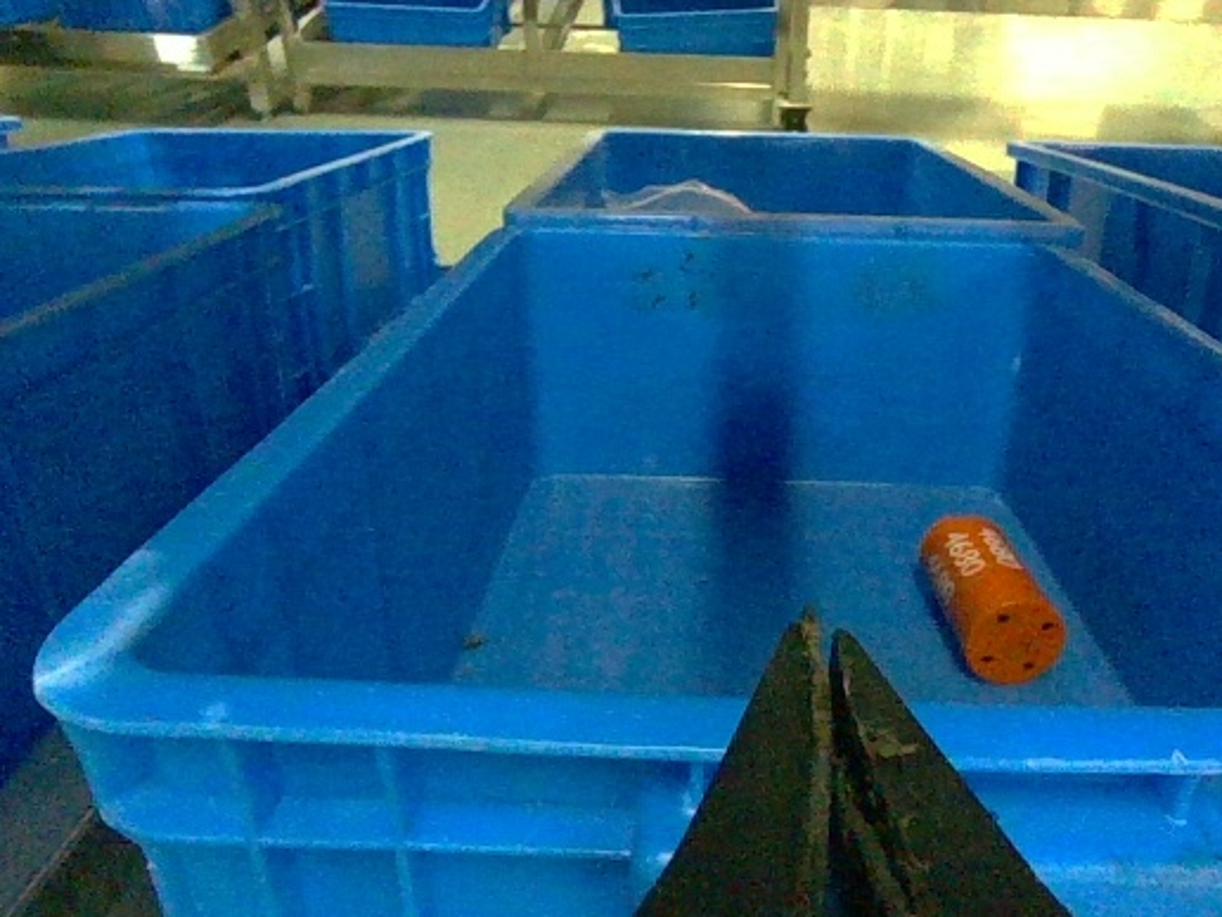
The estimate for the length of the orange cap at (991, 595) is 0.081 metres.
Edge to edge, the orange cap at (991, 595) spans 0.045 metres.
The camera sees the orange cap at (991, 595) at a depth of 0.411 metres.
